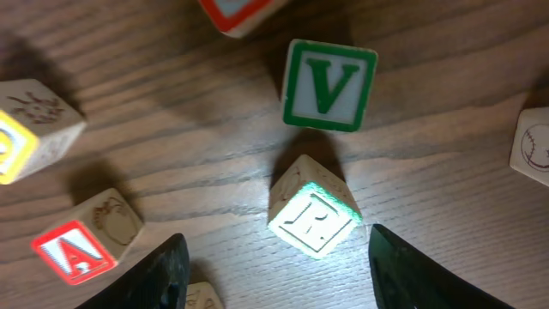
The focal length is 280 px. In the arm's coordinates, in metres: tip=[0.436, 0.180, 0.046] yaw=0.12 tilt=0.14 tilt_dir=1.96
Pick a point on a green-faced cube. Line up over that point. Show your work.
Green-faced cube: pixel (315, 215)
Going straight down, the gripper lands at: (273, 220)
Gap right in the picture ≈ 0.017 m
Gap up in the picture ≈ 0.003 m
Picture right, in the arm's axes = (cos(yaw), sin(yaw)) = (cos(0.12), sin(0.12)) = (0.993, 0.120)
Picture up, in the arm's axes = (-sin(yaw), cos(yaw)) = (-0.120, 0.993)
Move = gap right * picture right + gap up * picture up = 0.017 * (0.993, 0.120) + 0.003 * (-0.120, 0.993) = (0.017, 0.005) m
Goal = tip + move = (0.436, 0.180) + (0.017, 0.005) = (0.453, 0.185) m
Length of the move = sqrt(0.017^2 + 0.005^2) = 0.018 m
Lined up before moving (within 0.02 m)? 0.018 < 0.02, so yes
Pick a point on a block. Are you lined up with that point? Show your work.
Block: pixel (82, 245)
Going straight down, the gripper lands at: (273, 220)
Gap right in the picture ≈ -0.087 m
Gap up in the picture ≈ -0.016 m
Picture right, in the arm's axes = (cos(yaw), sin(yaw)) = (cos(0.12), sin(0.12)) = (0.993, 0.120)
Picture up, in the arm's axes = (-sin(yaw), cos(yaw)) = (-0.120, 0.993)
Move = gap right * picture right + gap up * picture up = -0.087 * (0.993, 0.120) + (-0.016) * (-0.120, 0.993) = (-0.084, -0.026) m
Goal = tip + move = (0.436, 0.180) + (-0.084, -0.026) = (0.352, 0.154) m
Length of the move = sqrt((-0.084)^2 + (-0.026)^2) = 0.088 m
Lined up (within 0.02 m)? 0.088 >= 0.02, so no
